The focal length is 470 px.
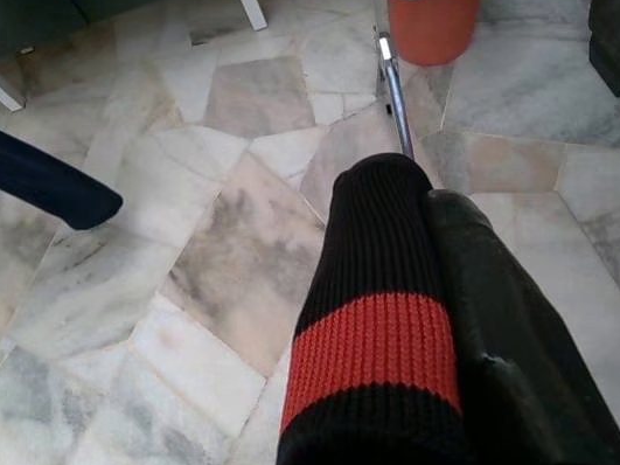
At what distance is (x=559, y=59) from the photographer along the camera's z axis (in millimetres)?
993

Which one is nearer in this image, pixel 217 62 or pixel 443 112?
pixel 443 112

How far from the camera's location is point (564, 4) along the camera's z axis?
1055 mm

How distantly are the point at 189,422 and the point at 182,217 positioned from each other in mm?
424

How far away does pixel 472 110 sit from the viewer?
99.1 centimetres

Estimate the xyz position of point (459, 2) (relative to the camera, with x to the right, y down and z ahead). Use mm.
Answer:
(297, -455, 909)

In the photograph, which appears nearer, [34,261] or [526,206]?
[526,206]

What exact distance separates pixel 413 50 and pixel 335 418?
42.79 inches

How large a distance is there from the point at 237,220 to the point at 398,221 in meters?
0.960

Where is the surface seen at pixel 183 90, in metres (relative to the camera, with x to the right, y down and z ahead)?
(-0.325, -0.368, 1.232)

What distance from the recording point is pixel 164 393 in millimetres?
894

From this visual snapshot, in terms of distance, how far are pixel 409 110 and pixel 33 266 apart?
3.005 feet

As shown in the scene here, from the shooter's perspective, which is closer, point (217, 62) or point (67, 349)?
point (67, 349)

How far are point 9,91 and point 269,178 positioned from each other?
82.1 centimetres

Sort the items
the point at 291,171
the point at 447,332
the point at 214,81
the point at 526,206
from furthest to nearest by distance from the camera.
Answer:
the point at 214,81 → the point at 291,171 → the point at 526,206 → the point at 447,332

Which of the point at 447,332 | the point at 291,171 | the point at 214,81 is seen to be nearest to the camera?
the point at 447,332

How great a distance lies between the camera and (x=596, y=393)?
0.233 ft

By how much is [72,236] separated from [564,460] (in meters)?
1.197

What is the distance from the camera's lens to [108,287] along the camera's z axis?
3.358 ft

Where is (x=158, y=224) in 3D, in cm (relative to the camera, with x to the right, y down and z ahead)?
(-33.4, -1.7, 106.2)

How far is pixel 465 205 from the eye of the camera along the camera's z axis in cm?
8.4

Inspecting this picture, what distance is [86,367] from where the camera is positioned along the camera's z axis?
95.6 centimetres

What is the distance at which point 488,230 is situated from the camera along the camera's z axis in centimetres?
7.6
